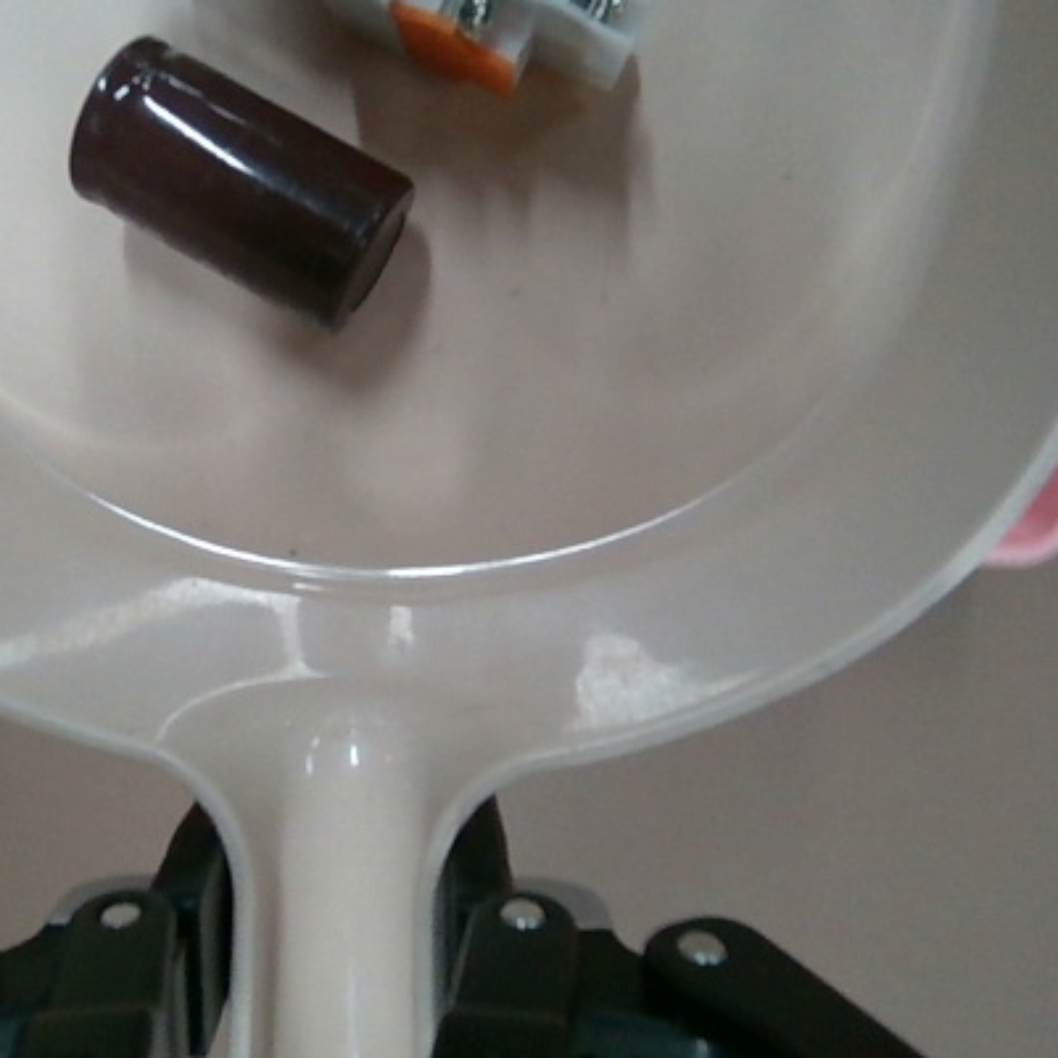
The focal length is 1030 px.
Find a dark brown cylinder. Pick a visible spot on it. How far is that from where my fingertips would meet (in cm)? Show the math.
Where the fingertips would meet: at (345, 873), depth ≈ 16.4 cm
Dark brown cylinder: at (180, 151), depth ≈ 19.2 cm
Forward = object depth - fingertip depth = 19.2 - 16.4 = 2.8 cm
Right of the fingertips ≈ -3.3 cm
Down from the fingertips ≈ -12.5 cm
Straight-line distance = √(forward² + right² + down²) = √(2.8² + (-3.3)² + (-12.5)²) = 13.2 cm
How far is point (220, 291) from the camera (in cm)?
20.9
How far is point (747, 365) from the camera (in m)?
0.201
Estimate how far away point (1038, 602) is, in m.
0.400
